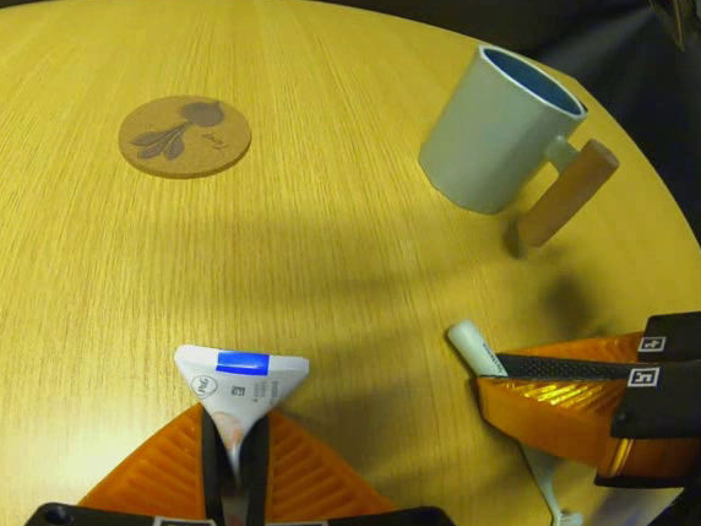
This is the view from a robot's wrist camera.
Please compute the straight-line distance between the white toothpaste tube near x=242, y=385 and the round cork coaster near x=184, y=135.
186 mm
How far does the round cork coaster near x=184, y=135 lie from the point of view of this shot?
224 mm
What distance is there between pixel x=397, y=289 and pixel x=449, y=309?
35 mm
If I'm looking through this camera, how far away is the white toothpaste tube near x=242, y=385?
125 mm
